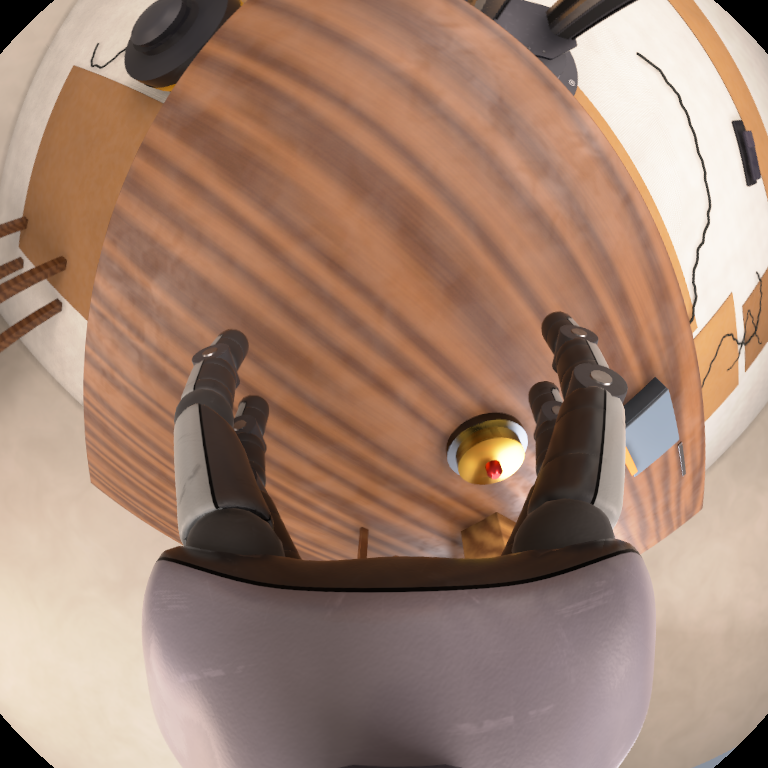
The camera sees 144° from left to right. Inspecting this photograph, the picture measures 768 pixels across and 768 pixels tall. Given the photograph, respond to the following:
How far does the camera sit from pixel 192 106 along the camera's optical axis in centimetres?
16.6

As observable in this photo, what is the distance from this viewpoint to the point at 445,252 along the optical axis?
0.845 feet

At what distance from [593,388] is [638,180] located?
4.519ft

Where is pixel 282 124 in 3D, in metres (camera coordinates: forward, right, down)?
(0.190, -0.090, -0.229)

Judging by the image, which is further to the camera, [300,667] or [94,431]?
[94,431]

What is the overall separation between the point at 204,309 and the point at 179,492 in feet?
1.00

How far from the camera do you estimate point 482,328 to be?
0.30 meters

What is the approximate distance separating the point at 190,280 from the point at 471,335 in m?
0.31

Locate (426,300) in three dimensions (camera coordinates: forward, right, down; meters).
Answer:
(0.284, 0.041, -0.080)

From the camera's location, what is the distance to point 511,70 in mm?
151

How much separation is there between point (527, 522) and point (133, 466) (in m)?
0.69

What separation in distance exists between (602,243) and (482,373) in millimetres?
200

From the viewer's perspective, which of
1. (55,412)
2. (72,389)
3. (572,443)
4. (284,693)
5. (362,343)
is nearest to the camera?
(284,693)

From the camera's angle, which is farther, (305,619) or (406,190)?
(406,190)

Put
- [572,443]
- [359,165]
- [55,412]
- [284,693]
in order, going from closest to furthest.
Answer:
[284,693], [572,443], [359,165], [55,412]

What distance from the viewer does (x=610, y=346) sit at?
0.30 metres

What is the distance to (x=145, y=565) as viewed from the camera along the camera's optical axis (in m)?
1.17

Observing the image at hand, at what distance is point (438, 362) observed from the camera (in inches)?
12.64

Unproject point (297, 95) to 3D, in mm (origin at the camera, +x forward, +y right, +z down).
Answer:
(174, -76, -253)

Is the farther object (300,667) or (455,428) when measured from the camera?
(455,428)

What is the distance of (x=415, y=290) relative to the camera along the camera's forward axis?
279 mm

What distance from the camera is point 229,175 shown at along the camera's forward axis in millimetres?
214

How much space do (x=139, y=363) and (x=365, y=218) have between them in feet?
1.16
